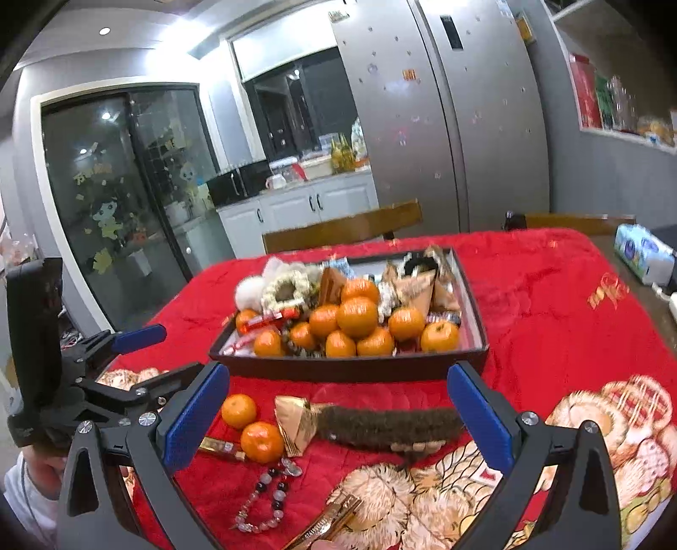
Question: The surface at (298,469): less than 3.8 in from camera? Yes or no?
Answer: No

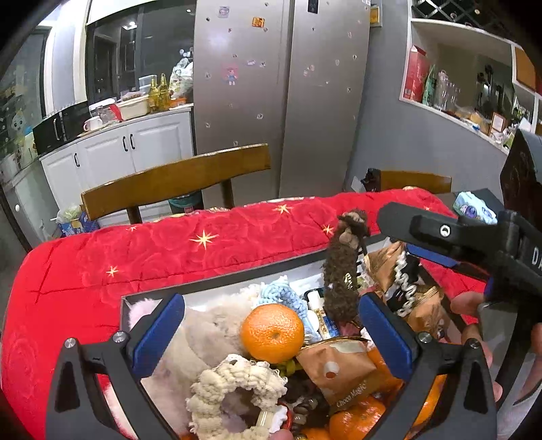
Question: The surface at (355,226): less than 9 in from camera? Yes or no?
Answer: Yes

